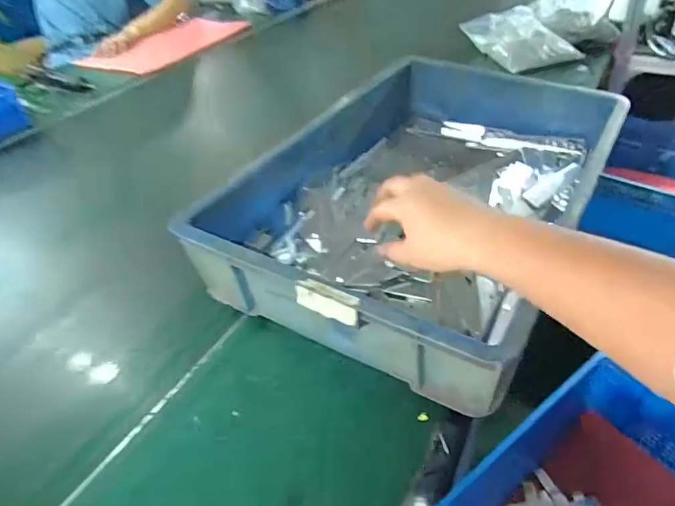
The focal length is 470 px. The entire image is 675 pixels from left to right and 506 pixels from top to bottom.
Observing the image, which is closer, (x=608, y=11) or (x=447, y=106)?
(x=447, y=106)

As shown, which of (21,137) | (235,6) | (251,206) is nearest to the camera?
(251,206)

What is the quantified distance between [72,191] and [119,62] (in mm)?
570

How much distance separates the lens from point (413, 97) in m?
0.944

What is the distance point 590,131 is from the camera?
78.9 centimetres

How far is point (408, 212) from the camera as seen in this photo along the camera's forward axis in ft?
1.433

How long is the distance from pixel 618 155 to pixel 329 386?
4.992 ft

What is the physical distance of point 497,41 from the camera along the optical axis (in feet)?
4.188

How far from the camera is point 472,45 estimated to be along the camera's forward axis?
1.324m

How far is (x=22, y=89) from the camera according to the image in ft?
4.571

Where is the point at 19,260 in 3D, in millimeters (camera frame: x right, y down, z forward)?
(-695, 18, 1168)

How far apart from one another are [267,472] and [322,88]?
1.249 m

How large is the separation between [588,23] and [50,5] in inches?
69.97

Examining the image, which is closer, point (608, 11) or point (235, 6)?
point (608, 11)

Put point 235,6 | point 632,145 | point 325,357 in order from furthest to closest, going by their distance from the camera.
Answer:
point 235,6, point 632,145, point 325,357

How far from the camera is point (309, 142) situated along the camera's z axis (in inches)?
28.93

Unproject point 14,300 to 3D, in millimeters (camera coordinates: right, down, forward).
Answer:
(-706, 108, 1169)

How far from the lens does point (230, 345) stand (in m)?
0.600

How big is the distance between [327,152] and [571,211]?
399 millimetres

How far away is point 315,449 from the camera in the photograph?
19.36 inches

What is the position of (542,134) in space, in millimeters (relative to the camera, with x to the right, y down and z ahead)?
(391, -226, 851)

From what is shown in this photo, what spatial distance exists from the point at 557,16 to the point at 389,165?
3.048 ft

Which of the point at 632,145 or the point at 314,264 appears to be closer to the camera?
the point at 314,264
